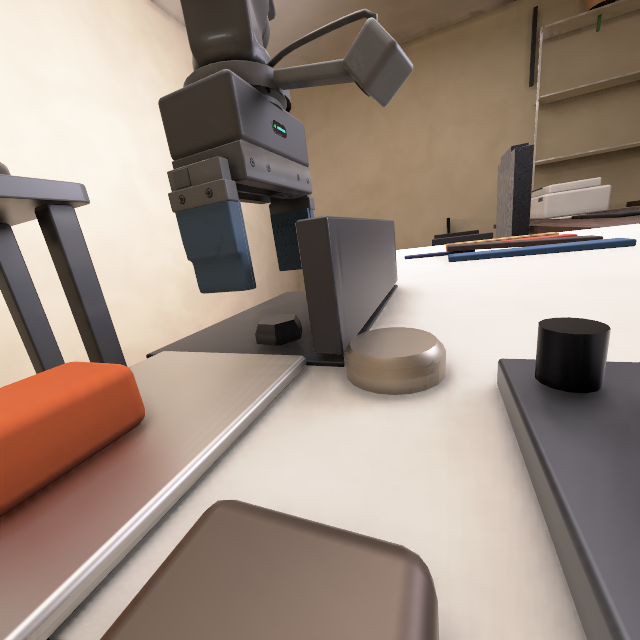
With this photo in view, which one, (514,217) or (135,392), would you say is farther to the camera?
(514,217)

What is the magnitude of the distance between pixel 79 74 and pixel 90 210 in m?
0.789

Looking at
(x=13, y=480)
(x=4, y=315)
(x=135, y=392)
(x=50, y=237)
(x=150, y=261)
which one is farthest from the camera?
(x=150, y=261)

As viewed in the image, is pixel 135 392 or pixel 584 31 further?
pixel 584 31

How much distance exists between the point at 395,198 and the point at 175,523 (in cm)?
385.9

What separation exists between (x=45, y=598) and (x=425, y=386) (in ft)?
0.462

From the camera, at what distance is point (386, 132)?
333.4 cm

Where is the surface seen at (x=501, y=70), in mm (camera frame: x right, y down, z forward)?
(1766, -2427, 2826)

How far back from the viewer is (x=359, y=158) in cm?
351.8

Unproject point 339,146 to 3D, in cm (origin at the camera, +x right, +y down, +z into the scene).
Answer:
(23.9, -212.6, 356.0)

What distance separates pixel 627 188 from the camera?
274.7cm

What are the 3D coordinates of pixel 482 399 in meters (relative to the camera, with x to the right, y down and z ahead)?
(0.073, 0.036, 0.130)

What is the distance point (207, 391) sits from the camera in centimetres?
15.5

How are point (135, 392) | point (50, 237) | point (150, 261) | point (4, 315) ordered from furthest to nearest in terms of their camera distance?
point (150, 261), point (4, 315), point (50, 237), point (135, 392)

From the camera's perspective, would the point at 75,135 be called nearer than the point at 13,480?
No

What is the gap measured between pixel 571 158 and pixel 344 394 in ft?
12.937

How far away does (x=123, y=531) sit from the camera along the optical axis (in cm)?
8.1

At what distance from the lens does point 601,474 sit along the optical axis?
7.1cm

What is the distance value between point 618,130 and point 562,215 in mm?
1451

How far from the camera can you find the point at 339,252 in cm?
17.5

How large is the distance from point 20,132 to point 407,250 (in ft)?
6.567

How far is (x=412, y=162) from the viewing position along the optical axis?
3327 millimetres

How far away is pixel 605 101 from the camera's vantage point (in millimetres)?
2634
